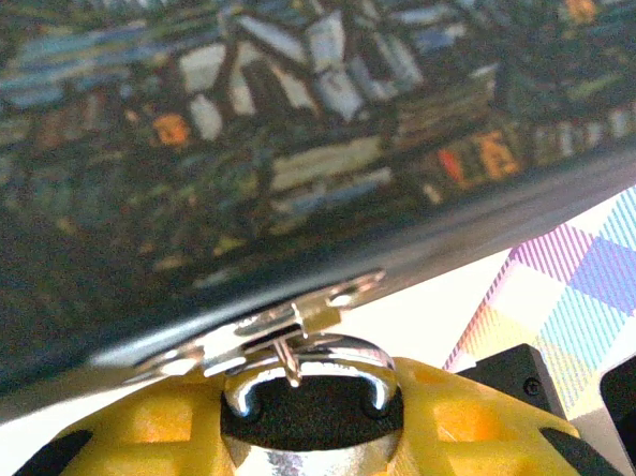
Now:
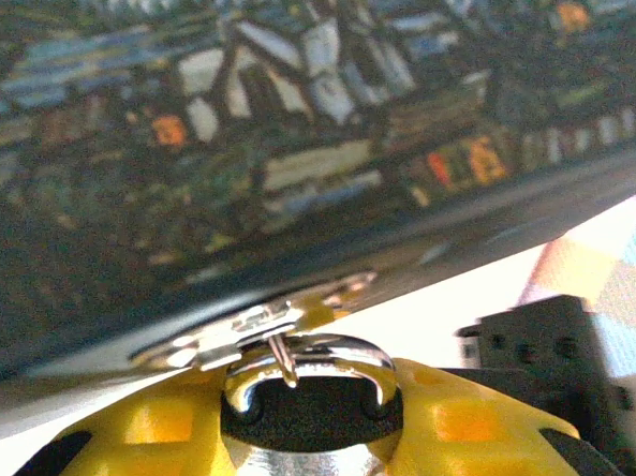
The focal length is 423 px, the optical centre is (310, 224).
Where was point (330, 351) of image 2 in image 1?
moved
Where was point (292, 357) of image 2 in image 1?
moved
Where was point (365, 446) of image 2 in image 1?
moved
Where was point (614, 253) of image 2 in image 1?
[534, 330]
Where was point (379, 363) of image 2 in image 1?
moved
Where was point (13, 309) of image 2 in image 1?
moved
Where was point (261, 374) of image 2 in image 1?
moved
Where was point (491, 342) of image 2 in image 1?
hidden
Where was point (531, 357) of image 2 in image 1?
hidden
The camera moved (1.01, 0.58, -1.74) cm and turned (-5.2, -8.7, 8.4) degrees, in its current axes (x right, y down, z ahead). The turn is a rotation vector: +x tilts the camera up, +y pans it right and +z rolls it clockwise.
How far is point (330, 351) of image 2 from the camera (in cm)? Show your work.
Match in image 1: it moved, so can't triangulate
Depth ≈ 6.9 cm
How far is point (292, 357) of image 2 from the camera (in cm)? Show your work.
Match in image 1: it moved, so can't triangulate
Depth ≈ 6.7 cm
